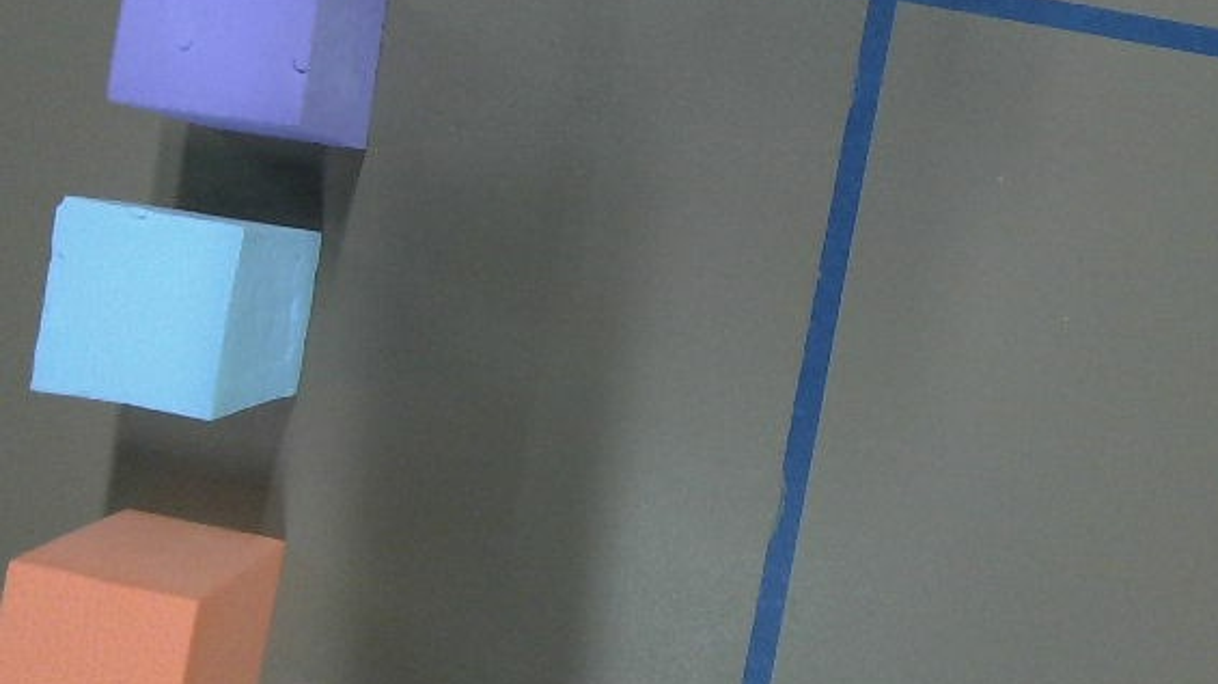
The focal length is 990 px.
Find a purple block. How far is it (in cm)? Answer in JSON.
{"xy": [251, 24], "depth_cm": 30.7}
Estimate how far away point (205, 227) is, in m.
0.297
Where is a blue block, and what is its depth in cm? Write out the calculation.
Location: (175, 309)
Edge pixels: (46, 292), (304, 332)
Span in pixels = √((304 − 46)² + (332 − 292)²) = 261 px
Real span ≈ 8.3 cm
Depth = focal length × real span ÷ span in pixels = 990 × 8.3 ÷ 261 = 31.5 cm
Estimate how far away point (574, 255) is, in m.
0.366
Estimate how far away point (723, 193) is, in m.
0.365
